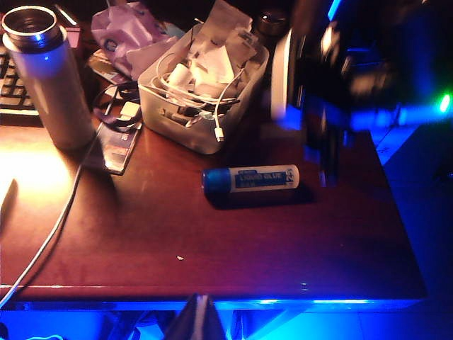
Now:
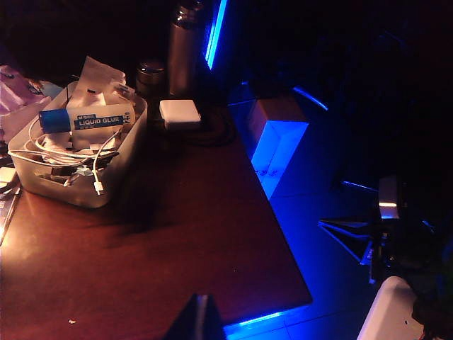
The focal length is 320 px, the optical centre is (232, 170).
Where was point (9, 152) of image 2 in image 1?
[140, 86]
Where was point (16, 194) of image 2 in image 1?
[138, 129]
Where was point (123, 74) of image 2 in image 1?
[250, 20]
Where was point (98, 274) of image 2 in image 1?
[206, 218]
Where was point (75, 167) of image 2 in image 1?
[197, 110]
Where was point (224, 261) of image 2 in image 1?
[330, 232]
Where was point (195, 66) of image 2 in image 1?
[322, 16]
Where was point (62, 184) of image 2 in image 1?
[182, 125]
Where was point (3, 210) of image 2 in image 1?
[127, 142]
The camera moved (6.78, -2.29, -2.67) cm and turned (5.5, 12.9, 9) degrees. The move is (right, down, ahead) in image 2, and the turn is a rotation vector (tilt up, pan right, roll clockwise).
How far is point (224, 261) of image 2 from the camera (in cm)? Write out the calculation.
Match in image 1: (330, 232)
Lens distortion: small
With the camera's turn undone = (330, 232) rotated by (-5.5, -12.9, -9) degrees = (267, 251)
Shift in x = 267 - 224 = 43 px
Pixels from centre = 267 - 232 = 35 px
Depth = (focal length · move right - pixels from centre · move ahead) / shift = (320 · 6.78 - 35 · (-2.67)) / 43 = (2169.6 - (-93.45)) / 43 = 2263.05 / 43 = 52.6 cm
